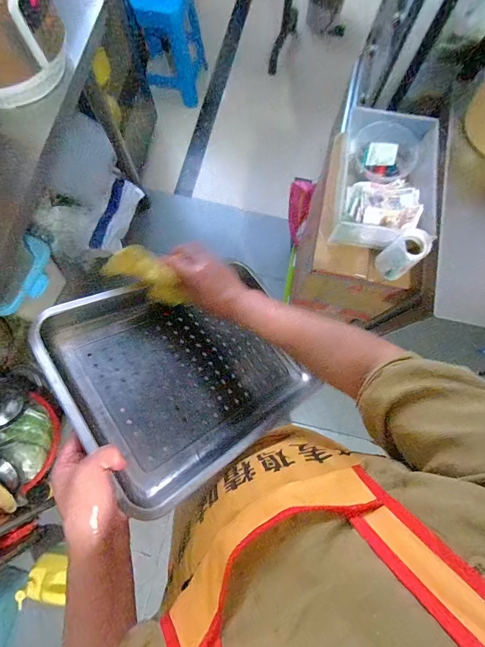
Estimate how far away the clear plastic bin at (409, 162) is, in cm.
72.4
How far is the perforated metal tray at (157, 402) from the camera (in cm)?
50.6
